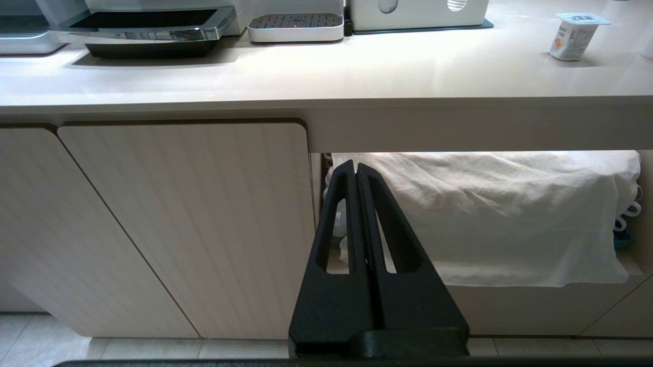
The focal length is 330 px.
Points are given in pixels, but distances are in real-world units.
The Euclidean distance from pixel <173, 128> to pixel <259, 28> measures 27.1 centimetres.
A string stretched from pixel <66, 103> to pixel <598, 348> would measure 152.0 centimetres.
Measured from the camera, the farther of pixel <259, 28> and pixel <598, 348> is pixel <598, 348>.
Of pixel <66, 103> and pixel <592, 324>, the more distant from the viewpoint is pixel <592, 324>.
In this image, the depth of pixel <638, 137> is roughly 52.0 centimetres.
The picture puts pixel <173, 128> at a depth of 51.5 centimetres.
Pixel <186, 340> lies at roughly 112.6 centimetres from the camera.
